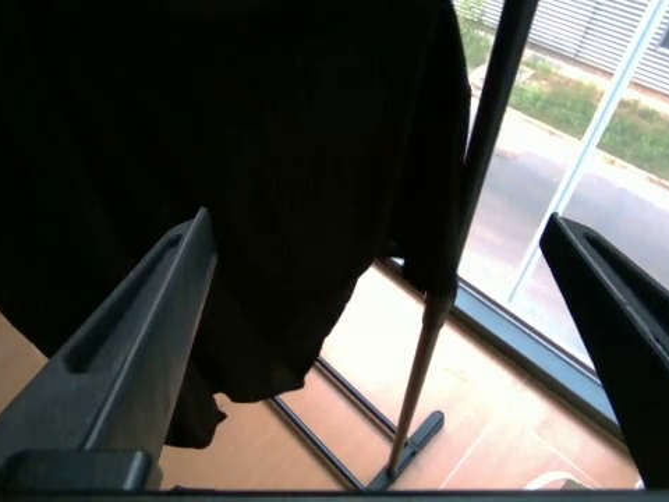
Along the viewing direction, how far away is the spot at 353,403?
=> 1188 mm or so.
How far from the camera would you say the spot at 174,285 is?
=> Its depth is about 110 mm.
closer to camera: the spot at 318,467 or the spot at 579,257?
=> Looks like the spot at 579,257.
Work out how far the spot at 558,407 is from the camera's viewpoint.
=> Depth: 1168 mm.
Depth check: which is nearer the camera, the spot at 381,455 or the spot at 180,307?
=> That's the spot at 180,307.
